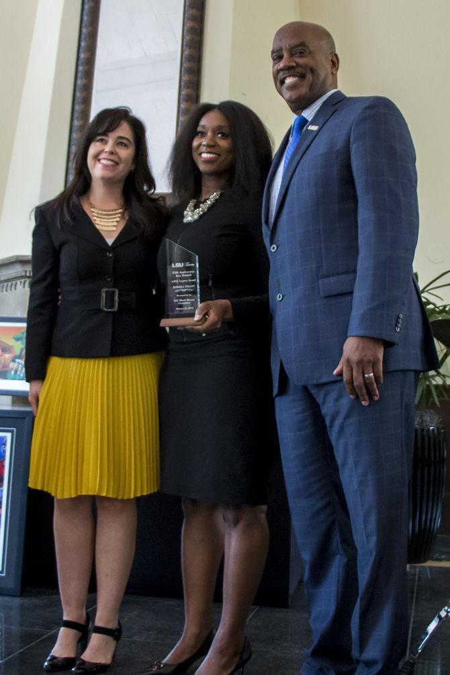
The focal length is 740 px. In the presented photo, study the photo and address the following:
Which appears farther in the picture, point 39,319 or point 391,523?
point 39,319

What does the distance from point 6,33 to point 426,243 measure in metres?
2.45

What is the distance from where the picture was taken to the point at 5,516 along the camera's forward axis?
95.8 inches

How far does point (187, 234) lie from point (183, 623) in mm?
1148

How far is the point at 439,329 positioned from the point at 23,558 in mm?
1562

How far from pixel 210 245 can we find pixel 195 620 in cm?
89

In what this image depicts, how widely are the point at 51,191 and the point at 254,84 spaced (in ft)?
3.75

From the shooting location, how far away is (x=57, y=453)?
6.11 feet

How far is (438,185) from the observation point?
400 centimetres

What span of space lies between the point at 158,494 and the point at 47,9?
267 centimetres

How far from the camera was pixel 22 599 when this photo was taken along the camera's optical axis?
2383mm

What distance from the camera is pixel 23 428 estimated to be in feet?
8.00

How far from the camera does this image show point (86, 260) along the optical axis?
1.87m

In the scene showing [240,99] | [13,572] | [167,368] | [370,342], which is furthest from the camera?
[240,99]

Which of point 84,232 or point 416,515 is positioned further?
point 416,515

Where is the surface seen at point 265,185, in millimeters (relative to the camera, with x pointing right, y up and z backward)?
(94, 351, -1709)

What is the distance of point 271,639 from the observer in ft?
6.72

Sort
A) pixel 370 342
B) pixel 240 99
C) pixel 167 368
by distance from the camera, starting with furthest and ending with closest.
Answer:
pixel 240 99 > pixel 167 368 > pixel 370 342

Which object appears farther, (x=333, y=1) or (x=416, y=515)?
(x=333, y=1)

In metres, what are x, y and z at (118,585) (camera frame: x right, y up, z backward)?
(-0.26, -0.61, -1.83)

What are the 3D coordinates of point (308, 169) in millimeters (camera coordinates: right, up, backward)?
(168, 338, -1495)

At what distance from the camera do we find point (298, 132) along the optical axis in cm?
163

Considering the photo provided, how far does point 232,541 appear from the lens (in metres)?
1.70
